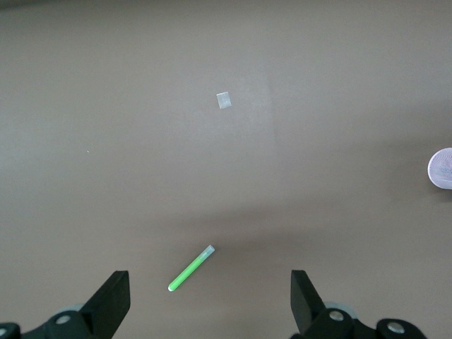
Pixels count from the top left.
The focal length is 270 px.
### Determine whether the green pen seen at (x=195, y=264) is within 200 millimeters of the end-effector fingertips. Answer yes or no.
No

